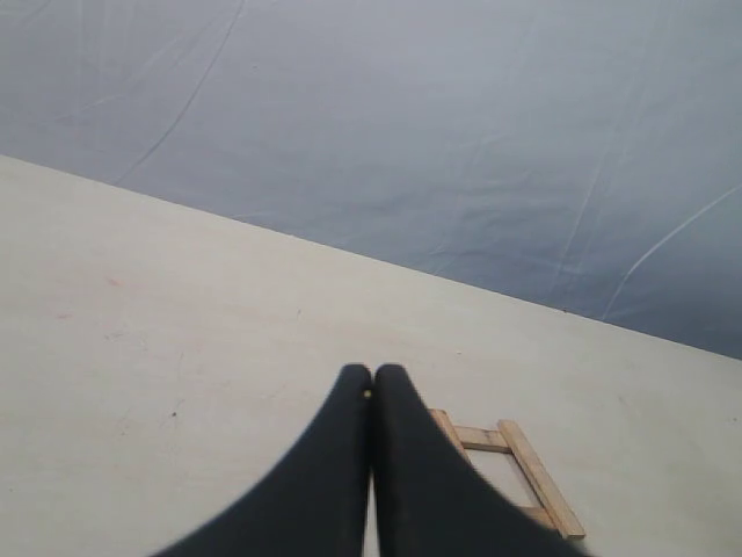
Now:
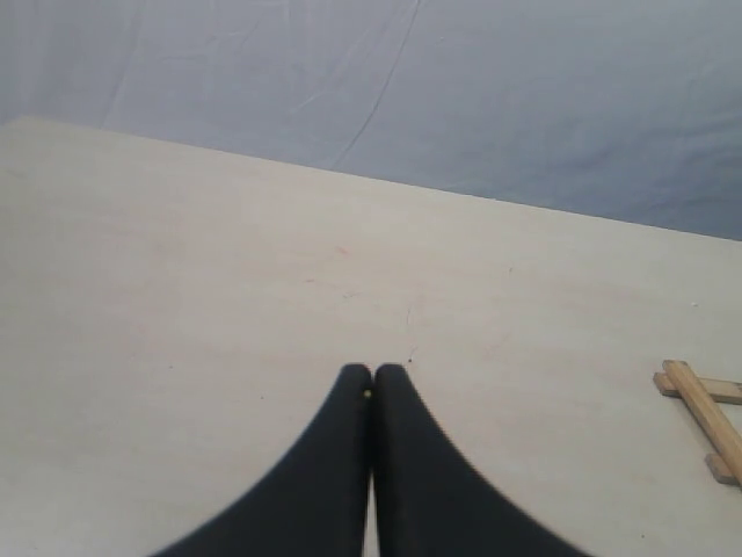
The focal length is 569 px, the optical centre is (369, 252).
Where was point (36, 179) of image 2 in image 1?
out of view
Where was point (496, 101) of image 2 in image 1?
[302, 139]
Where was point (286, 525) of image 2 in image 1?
on the gripper
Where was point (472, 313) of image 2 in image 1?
[252, 359]
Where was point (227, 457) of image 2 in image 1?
out of view
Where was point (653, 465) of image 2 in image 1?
hidden
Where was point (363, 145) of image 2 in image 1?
[157, 161]
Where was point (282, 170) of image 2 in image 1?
[51, 178]
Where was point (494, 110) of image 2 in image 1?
[299, 147]
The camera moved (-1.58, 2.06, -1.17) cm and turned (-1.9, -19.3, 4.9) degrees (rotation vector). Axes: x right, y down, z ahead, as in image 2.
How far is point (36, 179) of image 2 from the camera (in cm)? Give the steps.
In image 1: out of view, so can't triangulate
Depth by eye ≈ 55.5 cm
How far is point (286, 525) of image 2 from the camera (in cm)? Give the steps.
In image 1: it moves with the camera, so can't triangulate
Depth by eye ≈ 6.3 cm
